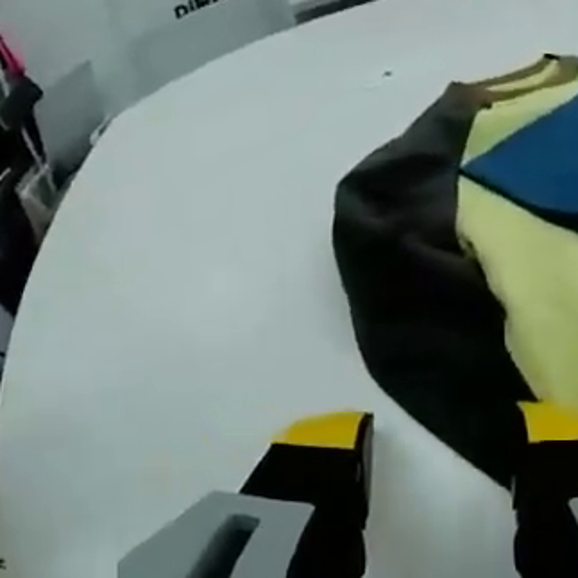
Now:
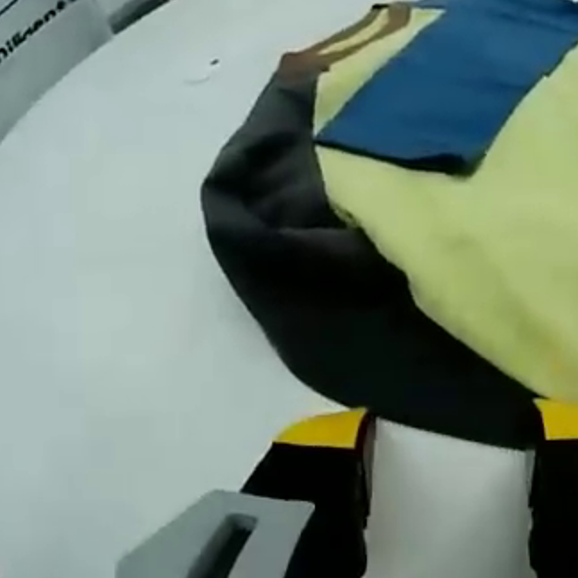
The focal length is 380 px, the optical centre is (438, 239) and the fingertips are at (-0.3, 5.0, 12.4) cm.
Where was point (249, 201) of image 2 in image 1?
[380, 208]
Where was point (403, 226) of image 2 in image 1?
[519, 270]
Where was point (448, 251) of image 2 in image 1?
[553, 305]
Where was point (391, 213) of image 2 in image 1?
[511, 255]
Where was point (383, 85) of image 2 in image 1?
[539, 133]
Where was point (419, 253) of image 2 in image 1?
[525, 299]
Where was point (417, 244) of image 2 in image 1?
[526, 290]
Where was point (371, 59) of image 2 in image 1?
[532, 106]
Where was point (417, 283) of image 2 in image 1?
[514, 326]
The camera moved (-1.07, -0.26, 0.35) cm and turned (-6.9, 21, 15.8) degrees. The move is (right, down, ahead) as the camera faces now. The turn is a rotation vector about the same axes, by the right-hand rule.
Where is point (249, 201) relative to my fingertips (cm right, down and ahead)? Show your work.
In image 1: (380, 208)
Lens distortion: too large to triangulate
Estimated depth ≈ 14.8 cm
Right of the camera ≈ -8.1 cm
Down from the camera ≈ -1.6 cm
Offset = (right, down, depth) − fingertips = (-8.1, -1.6, 14.8) − (-0.3, 5.0, 12.4) = (-7.8, -6.6, 2.4) cm
Between the fingers? no
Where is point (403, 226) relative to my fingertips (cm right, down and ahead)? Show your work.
In image 1: (519, 270)
Lens distortion: too large to triangulate
Estimated depth ≈ 16.2 cm
Right of the camera = (x − centre x) × depth ÷ focal length = (403 − 438) × 16.2 ÷ 380 = -1.5 cm
Down from the camera = (y − centre y) × depth ÷ focal length = (226 − 239) × 16.2 ÷ 380 = -0.6 cm
Offset = (right, down, depth) − fingertips = (-1.5, -0.6, 16.2) − (-0.3, 5.0, 12.4) = (-1.2, -5.6, 3.8) cm
Between the fingers? no
